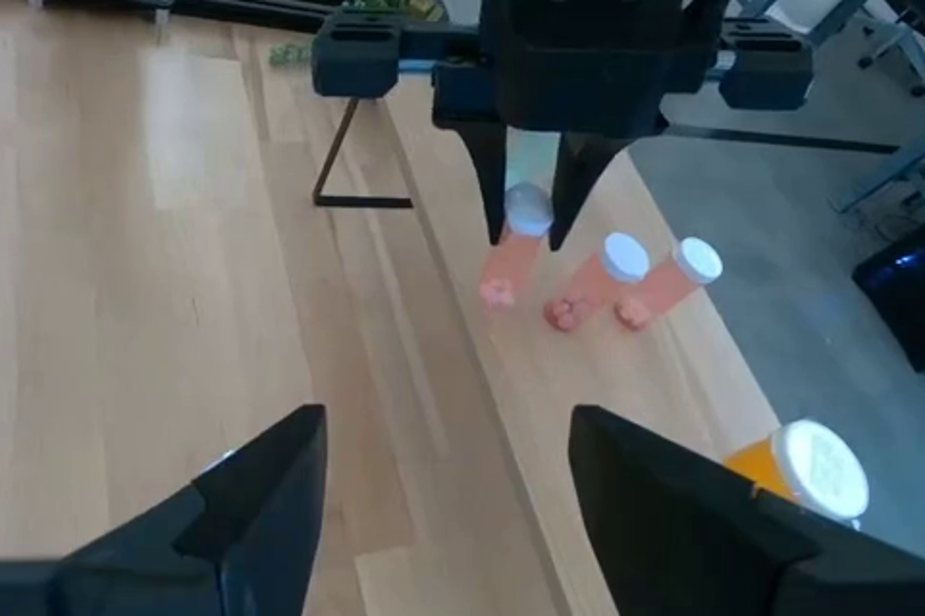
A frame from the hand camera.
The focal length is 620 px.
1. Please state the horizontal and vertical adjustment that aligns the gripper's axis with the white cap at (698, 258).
right 6.4 inches, then down 1.0 inches
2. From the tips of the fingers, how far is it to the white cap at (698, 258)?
approximately 11.2 inches
